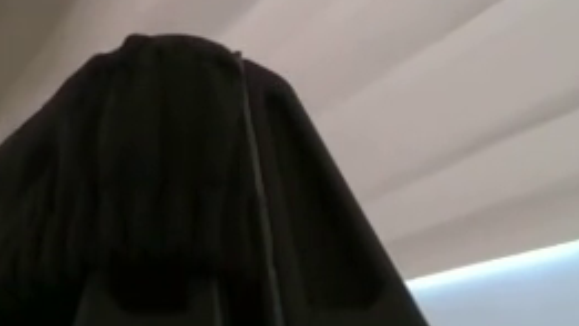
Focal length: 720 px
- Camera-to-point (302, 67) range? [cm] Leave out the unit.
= 91.2
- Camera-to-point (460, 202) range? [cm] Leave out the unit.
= 115.6
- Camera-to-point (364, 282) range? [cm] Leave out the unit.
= 9.6
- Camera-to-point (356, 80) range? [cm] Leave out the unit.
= 92.9
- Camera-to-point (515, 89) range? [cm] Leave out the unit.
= 88.6
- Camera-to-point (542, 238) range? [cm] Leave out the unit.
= 116.4
